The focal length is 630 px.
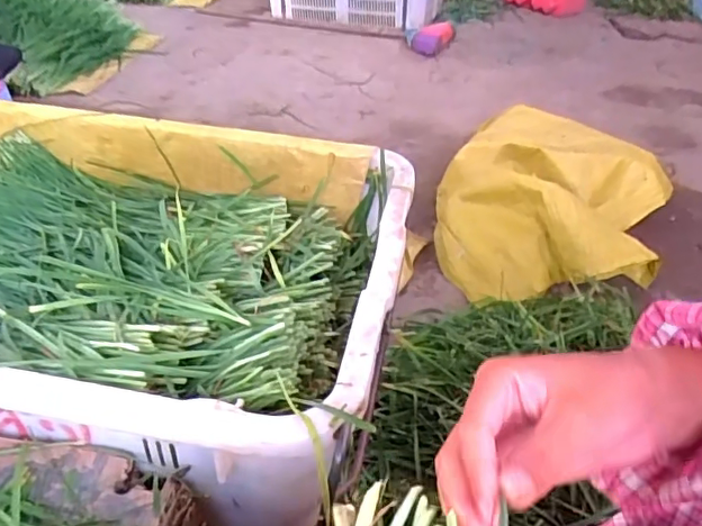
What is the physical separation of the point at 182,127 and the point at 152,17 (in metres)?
1.609

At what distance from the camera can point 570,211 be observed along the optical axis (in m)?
1.175

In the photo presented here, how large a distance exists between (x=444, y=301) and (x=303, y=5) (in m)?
1.465

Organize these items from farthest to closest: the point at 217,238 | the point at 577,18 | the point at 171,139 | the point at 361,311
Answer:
1. the point at 577,18
2. the point at 171,139
3. the point at 217,238
4. the point at 361,311

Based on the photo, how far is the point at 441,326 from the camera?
99.9cm

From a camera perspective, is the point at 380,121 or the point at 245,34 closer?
the point at 380,121

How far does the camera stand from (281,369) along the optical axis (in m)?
0.536

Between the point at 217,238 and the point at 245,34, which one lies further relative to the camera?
the point at 245,34

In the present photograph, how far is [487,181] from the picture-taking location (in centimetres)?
119.6

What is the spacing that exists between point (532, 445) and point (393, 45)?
2.009 m

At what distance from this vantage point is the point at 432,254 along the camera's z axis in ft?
4.133

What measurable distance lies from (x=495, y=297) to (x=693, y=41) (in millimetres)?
1855

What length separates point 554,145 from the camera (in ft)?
4.290

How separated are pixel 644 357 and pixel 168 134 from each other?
70.3 cm

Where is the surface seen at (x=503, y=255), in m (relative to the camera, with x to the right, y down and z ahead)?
(0.286, -0.014, 1.174)

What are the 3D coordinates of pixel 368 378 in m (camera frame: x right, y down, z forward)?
(0.014, 0.090, 0.486)

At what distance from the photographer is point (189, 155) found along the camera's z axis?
0.845 m

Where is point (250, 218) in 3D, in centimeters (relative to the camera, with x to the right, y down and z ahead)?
(-12.7, -5.6, 79.0)

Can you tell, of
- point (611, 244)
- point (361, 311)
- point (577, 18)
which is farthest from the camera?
point (577, 18)

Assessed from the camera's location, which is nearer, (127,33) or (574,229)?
(574,229)

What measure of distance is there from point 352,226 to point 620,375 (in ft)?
2.011

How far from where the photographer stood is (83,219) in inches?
30.89

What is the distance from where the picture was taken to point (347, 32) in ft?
7.090
